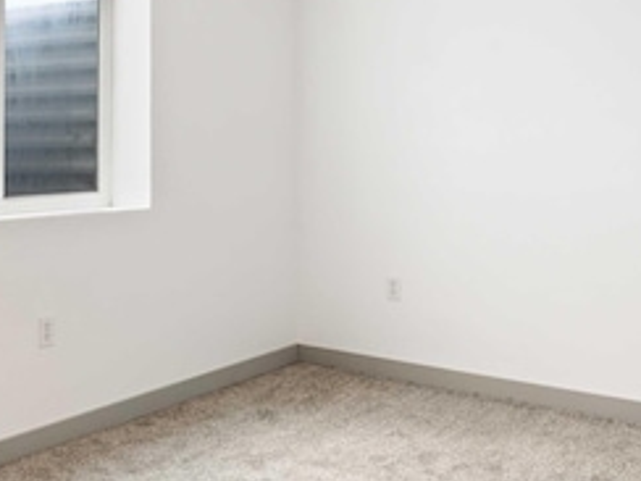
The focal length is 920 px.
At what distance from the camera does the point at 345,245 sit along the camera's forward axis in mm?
5188

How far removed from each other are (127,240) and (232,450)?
1.04 meters

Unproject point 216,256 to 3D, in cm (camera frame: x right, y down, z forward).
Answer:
(-54, 8, 471)

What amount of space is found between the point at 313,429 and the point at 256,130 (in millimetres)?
1668

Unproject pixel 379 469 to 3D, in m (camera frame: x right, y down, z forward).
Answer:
(0.21, 0.86, 3.69)

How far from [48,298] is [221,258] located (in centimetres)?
119

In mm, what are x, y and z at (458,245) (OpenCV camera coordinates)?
(687, 15, 4840)

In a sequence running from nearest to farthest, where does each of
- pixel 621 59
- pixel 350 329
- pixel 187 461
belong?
pixel 187 461 → pixel 621 59 → pixel 350 329

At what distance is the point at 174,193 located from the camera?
4.42 m

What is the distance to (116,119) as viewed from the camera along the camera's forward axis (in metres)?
4.34

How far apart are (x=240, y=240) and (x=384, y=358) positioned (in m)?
1.01

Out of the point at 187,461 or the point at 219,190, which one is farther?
the point at 219,190

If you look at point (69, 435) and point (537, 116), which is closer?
point (69, 435)

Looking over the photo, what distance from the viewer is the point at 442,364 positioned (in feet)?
16.2

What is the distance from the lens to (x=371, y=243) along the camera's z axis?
510 cm

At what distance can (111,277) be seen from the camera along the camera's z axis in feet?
13.3

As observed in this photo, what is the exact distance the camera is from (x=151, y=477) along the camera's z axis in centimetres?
348

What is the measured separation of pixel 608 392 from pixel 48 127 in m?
2.85

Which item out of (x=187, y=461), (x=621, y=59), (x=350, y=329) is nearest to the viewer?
(x=187, y=461)

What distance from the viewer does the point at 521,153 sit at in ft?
15.2

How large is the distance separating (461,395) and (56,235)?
2.20 m

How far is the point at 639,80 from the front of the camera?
4.31 m
